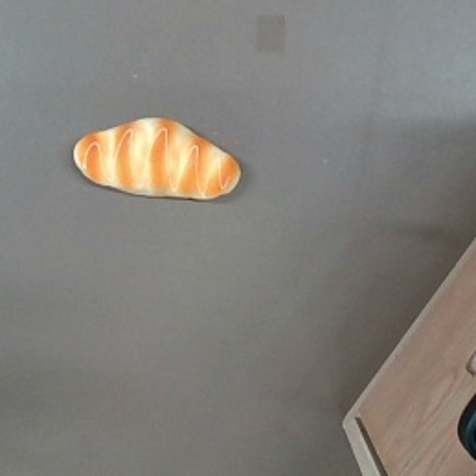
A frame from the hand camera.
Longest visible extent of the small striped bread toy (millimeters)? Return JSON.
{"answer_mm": 130}
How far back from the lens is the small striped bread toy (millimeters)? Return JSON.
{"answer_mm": 567}
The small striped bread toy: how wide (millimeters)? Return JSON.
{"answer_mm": 62}
